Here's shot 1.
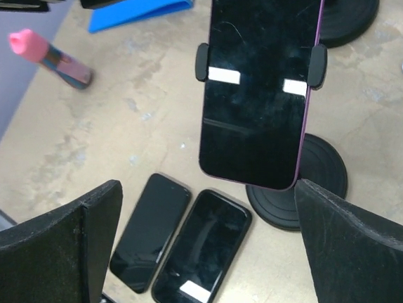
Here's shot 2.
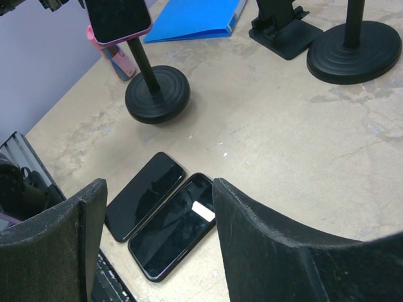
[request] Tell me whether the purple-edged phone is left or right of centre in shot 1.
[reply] right
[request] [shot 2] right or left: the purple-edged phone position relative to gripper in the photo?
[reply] left
